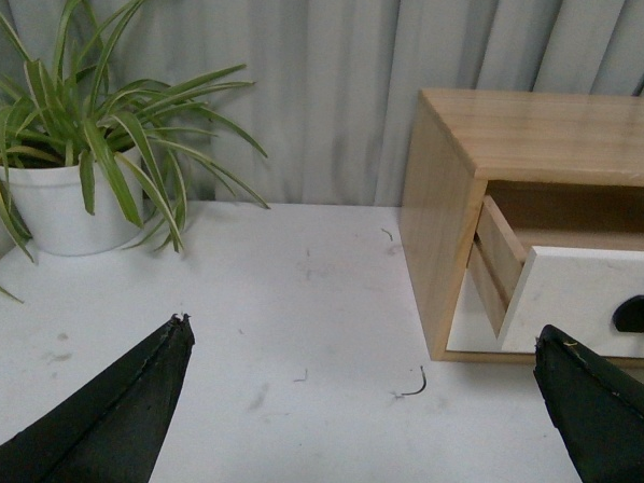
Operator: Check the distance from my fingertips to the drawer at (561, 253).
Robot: 7.4 inches
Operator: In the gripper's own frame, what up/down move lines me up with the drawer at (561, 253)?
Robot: 2.4 inches down
